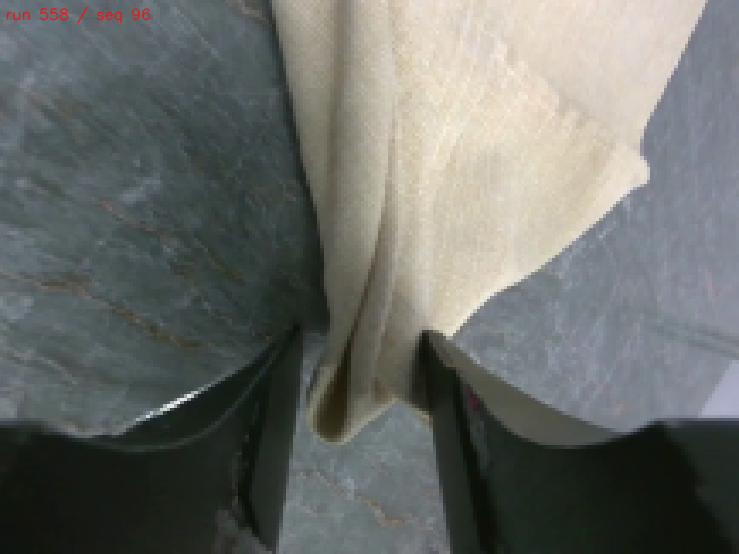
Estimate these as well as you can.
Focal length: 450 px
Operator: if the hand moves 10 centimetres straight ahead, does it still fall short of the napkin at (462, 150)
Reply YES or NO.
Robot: NO
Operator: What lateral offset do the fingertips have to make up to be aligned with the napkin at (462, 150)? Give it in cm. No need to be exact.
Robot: 4 centimetres right
